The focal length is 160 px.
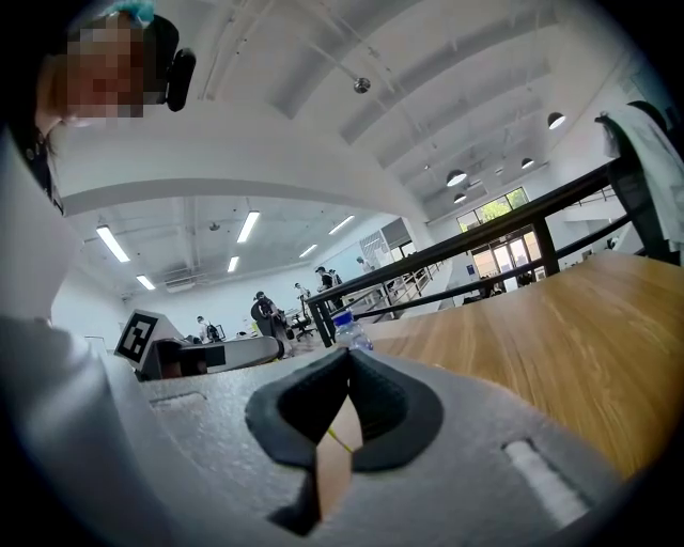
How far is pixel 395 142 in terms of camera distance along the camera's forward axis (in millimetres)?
3248

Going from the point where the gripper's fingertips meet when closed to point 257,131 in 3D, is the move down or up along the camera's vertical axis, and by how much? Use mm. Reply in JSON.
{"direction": "up", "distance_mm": 1771}

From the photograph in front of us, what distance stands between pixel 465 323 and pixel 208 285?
6.524 meters

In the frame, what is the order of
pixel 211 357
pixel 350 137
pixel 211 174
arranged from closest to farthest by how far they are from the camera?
pixel 211 357 → pixel 211 174 → pixel 350 137

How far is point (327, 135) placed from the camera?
2573mm

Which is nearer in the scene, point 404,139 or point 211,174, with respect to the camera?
point 211,174

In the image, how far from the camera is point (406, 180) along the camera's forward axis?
14.524ft

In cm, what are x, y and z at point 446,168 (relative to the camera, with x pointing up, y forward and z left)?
(318.3, 402.7, -319.1)

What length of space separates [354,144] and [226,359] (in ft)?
13.512

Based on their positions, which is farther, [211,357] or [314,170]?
[314,170]

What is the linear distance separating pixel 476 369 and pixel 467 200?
6830 millimetres

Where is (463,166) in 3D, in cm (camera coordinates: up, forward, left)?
(336.0, 394.2, -384.9)

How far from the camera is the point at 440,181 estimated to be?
4524 millimetres

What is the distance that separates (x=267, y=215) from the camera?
155.88 inches

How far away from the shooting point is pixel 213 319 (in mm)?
4377

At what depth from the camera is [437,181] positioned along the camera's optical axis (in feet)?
14.857

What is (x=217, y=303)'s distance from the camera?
15.125 feet

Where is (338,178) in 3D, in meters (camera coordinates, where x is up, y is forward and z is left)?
(1.423, 2.309, 0.080)

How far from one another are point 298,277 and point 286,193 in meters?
4.522

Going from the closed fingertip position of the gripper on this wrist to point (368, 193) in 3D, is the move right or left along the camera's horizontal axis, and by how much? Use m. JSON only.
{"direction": "right", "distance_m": 0.469}

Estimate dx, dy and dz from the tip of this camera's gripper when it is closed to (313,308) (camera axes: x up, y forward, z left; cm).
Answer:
(-29.5, 134.5, 26.7)

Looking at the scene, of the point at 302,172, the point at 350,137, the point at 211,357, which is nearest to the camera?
the point at 211,357

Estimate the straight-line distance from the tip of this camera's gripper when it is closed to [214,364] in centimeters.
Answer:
12.8

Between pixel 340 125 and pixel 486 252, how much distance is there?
660.7 cm

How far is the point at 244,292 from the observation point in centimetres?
525.5

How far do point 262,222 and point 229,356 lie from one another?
462.1cm

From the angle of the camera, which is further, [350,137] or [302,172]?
[350,137]
